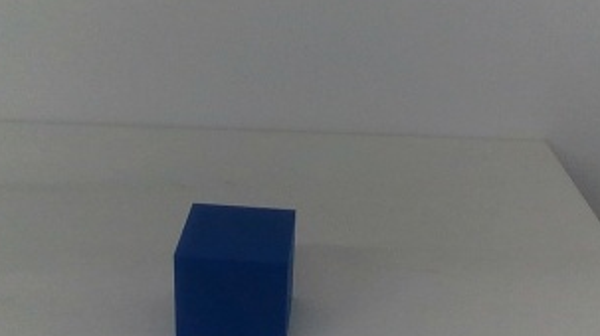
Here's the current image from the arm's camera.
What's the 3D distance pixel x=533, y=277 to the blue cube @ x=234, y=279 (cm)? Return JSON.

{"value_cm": 19.1}

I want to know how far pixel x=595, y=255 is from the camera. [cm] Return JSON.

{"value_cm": 52.8}

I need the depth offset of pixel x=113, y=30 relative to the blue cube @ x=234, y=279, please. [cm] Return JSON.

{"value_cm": 23.7}

